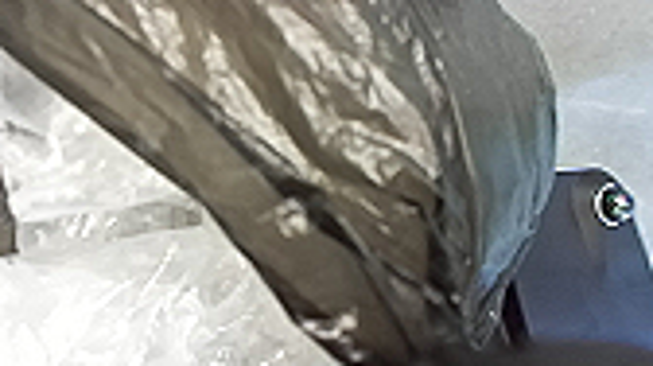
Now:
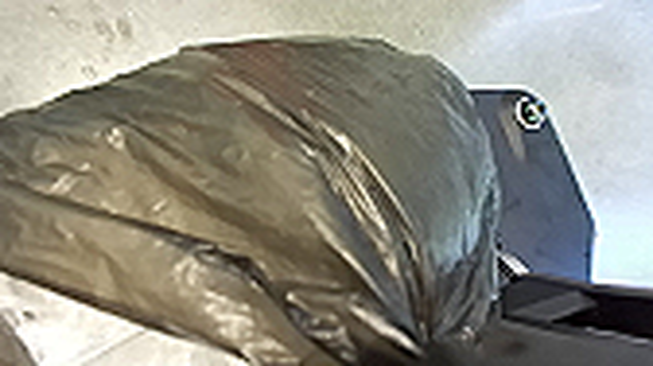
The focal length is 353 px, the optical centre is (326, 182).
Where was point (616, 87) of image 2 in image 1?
out of view
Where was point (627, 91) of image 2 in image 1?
out of view
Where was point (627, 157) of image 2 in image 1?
out of view
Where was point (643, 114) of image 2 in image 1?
out of view
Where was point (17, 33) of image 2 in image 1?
out of view
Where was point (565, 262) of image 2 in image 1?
out of view
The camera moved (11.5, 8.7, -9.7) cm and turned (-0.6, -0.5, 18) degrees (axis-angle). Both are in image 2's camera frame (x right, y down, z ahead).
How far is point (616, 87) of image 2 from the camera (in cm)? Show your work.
Match in image 1: out of view, so can't triangulate
Estimated depth: about 114.3 cm
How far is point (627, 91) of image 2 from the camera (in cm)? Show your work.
Match in image 1: out of view, so can't triangulate
Estimated depth: about 115.4 cm
